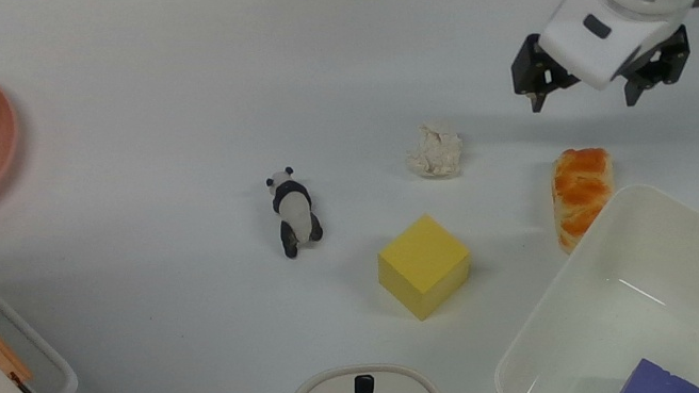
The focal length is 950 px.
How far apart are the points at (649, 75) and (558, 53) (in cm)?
17.9
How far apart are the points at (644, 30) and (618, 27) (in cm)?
1.9
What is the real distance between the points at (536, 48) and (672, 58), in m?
0.123
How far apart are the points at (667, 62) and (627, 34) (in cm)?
15.6
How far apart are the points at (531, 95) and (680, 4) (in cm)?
21.1
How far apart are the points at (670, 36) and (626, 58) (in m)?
0.142
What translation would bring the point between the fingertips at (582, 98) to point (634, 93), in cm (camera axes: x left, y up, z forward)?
-4.6, 0.0, -2.0
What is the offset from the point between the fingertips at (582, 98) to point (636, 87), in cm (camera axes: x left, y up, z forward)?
-4.7, 0.4, -2.5
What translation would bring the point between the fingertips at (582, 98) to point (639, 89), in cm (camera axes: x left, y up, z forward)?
-4.9, 0.1, -3.1
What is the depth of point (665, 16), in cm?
70.4
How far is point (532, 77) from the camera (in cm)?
83.9
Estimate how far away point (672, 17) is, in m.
0.712
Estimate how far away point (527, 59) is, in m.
0.826
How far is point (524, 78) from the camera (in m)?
0.842
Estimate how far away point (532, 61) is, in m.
0.817
